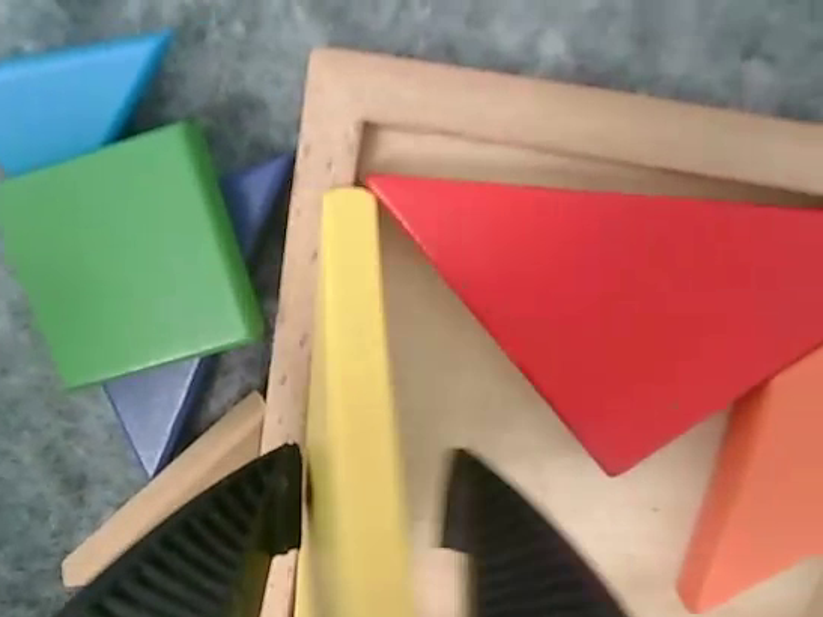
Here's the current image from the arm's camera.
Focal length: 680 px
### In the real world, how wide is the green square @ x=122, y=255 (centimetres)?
~3.6 cm

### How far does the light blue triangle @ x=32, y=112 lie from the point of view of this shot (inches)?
~4.3 in

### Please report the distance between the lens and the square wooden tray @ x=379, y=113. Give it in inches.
~4.2 in

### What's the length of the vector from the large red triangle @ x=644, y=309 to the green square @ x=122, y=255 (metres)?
~0.085 m

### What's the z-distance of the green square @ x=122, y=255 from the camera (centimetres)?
~10.9 cm

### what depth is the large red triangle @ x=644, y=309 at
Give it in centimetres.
~11.1 cm

